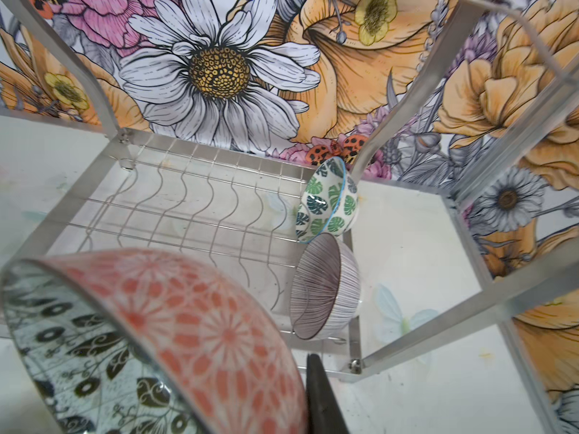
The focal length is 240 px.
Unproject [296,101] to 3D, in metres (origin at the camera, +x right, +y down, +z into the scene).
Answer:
(0.013, -0.197, 0.459)

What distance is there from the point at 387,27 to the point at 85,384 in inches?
19.27

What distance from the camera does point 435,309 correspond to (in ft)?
1.235

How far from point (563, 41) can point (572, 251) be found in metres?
0.488

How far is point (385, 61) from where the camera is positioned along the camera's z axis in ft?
1.334

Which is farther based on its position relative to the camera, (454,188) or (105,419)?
(454,188)

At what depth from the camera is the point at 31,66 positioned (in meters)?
0.434

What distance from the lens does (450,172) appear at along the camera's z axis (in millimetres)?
567

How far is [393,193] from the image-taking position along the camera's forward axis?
1.720 ft

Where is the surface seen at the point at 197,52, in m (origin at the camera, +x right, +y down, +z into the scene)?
(-0.148, -0.247, 0.406)

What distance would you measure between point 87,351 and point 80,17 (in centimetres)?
48.7

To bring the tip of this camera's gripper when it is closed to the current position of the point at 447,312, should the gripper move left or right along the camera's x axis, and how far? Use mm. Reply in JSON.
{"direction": "right", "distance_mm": 101}

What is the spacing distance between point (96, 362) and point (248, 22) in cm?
42.7

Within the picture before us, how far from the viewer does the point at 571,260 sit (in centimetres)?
9.5

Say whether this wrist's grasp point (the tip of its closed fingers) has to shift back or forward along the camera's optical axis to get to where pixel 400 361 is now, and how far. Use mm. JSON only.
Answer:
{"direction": "forward", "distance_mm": 114}

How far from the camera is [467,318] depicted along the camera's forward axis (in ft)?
0.446

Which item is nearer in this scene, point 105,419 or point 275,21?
point 105,419

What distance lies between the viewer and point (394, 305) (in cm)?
36.6

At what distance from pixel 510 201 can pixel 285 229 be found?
46.0 centimetres

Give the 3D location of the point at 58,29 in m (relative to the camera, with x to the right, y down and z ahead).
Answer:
(-0.354, -0.270, 0.392)

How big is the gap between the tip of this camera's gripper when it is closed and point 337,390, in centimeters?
24.7

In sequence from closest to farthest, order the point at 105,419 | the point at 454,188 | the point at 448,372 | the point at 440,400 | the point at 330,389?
1. the point at 330,389
2. the point at 105,419
3. the point at 440,400
4. the point at 448,372
5. the point at 454,188

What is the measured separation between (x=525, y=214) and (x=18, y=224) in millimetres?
828

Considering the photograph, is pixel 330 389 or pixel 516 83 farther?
pixel 516 83

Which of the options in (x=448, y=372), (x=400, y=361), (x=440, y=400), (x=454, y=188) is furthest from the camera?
(x=454, y=188)

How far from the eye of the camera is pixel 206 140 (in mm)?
528

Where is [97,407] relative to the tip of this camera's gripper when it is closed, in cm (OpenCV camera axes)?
(-8.5, 2.4, 1.3)
